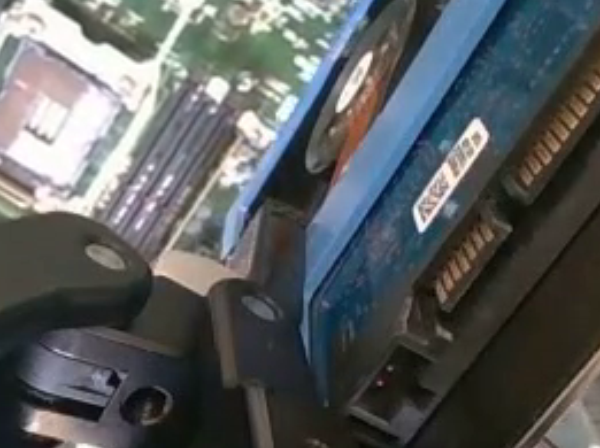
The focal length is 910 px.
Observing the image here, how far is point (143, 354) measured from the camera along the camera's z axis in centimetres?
10.6

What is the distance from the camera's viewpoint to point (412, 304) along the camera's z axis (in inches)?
4.43

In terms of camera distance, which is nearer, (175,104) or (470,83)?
(470,83)

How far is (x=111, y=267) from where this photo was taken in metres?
0.108

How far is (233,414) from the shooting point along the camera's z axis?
9.4 centimetres

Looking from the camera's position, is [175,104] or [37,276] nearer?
[37,276]

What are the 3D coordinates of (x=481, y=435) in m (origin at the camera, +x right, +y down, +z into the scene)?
(0.023, 0.027, 0.113)

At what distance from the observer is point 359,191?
0.451 feet

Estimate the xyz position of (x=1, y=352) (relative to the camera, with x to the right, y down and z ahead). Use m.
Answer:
(-0.031, 0.013, 0.094)

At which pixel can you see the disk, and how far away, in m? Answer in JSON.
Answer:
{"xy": [516, 173], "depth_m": 0.107}

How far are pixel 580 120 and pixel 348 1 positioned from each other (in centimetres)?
33.4

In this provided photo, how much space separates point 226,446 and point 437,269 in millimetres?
36

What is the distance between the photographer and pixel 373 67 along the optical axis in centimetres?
17.1

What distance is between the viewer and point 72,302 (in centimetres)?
10.0

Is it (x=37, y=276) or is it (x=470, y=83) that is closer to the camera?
(x=37, y=276)

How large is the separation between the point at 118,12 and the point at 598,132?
1.166 feet

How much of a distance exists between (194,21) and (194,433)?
1.110ft

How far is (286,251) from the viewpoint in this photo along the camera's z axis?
0.149 m
